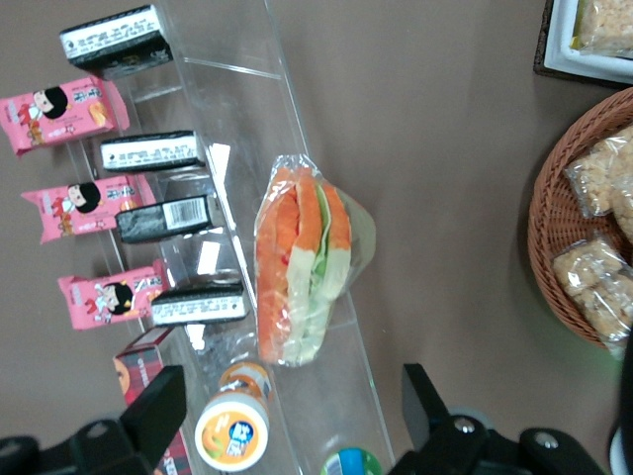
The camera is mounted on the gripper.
distance left right from fingers to the biscuit box @ (139, 365)? Report lengths in centimeters.
Answer: Left by 15.3 centimetres.
Moving forward 40 centimetres along where it's aimed, does the hand stay short of the biscuit box @ (139, 365)?
Answer: No.
